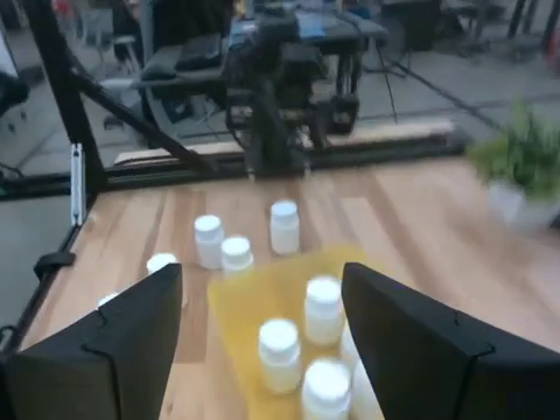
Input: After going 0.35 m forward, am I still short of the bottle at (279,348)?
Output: no
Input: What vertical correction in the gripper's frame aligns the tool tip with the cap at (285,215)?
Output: down: 128 mm
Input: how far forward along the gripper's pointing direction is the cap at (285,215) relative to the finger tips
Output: 383 mm
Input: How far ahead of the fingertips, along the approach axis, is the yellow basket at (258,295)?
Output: 277 mm
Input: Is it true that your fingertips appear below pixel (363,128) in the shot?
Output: yes
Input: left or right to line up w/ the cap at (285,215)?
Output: right
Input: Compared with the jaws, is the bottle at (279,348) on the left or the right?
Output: right
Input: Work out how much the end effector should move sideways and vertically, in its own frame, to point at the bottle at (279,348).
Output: right: 34 mm, then down: 178 mm
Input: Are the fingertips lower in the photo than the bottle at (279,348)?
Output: no
